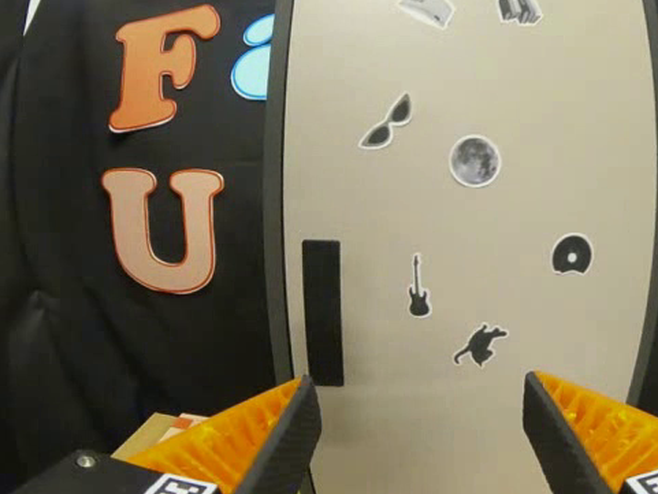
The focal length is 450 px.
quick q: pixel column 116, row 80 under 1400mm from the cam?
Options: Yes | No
Yes
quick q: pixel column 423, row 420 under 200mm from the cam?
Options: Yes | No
No
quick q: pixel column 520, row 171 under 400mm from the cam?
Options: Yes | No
Yes
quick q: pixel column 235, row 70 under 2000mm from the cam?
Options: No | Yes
Yes
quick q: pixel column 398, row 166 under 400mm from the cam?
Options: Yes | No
Yes
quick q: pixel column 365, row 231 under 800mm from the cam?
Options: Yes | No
Yes
